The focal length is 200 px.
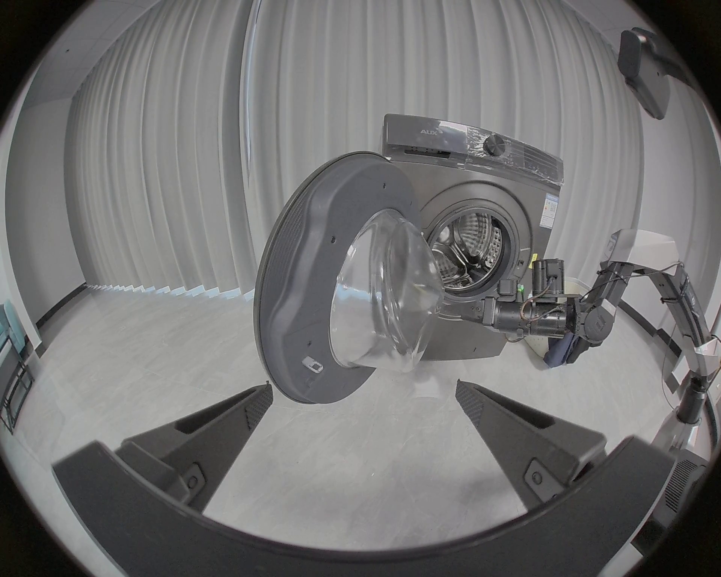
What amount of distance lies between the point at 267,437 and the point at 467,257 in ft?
3.485

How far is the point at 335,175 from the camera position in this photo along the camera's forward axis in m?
0.195

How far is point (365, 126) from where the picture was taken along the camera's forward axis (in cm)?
77.6

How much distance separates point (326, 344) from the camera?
0.820ft

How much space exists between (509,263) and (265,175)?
46.22 inches

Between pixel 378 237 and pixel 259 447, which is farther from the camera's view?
pixel 259 447

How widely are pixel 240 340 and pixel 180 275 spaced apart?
0.865 metres

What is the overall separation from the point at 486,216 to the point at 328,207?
0.619 m

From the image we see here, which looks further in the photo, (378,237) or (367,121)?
(367,121)

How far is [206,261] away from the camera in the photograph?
1.116 meters

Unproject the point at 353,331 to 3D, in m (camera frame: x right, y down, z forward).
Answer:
(-0.009, 0.057, 0.252)

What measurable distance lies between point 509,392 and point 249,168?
1612 millimetres

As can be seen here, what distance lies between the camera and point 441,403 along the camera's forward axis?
60.9cm

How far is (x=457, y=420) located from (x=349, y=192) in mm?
736

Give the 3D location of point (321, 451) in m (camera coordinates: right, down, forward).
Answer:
(-0.114, 0.482, 0.467)

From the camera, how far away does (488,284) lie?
0.632m

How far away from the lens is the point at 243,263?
3.702 feet

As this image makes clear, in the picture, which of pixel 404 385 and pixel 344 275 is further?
pixel 404 385

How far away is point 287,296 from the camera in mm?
190

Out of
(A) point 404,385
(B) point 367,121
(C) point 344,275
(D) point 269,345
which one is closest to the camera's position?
(D) point 269,345

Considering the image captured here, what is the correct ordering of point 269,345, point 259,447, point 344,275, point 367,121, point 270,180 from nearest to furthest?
point 269,345
point 344,275
point 259,447
point 367,121
point 270,180

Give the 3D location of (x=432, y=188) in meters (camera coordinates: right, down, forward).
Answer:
(0.191, -0.263, 0.465)

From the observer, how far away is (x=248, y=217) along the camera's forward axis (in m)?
1.016
